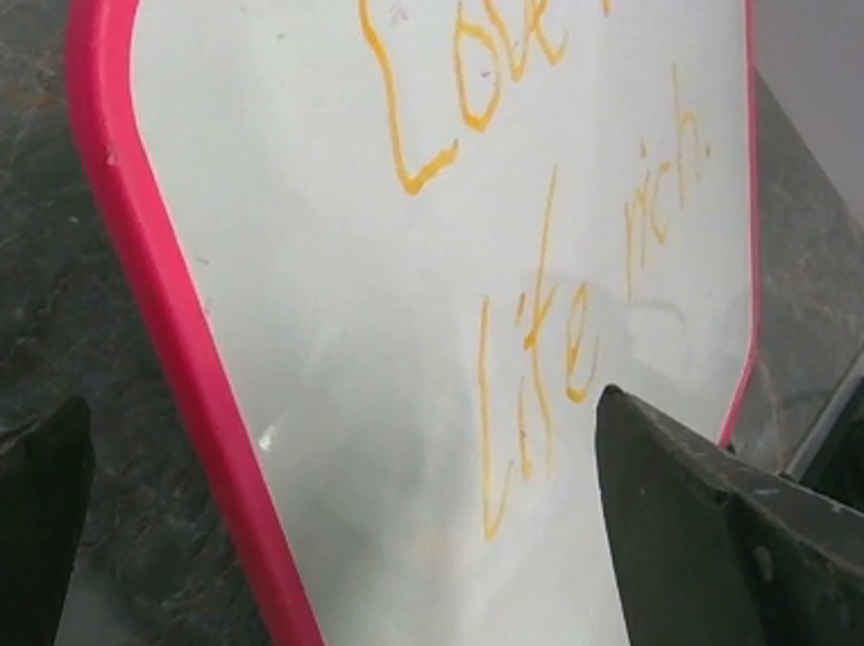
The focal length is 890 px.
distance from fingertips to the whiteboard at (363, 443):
6 mm.
